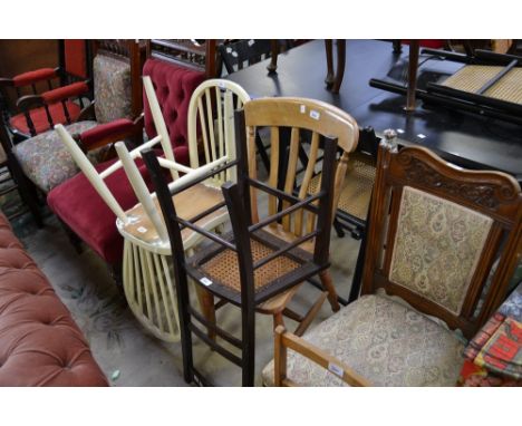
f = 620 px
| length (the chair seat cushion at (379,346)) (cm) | 48.0 |
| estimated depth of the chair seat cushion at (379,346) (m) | 1.543 |
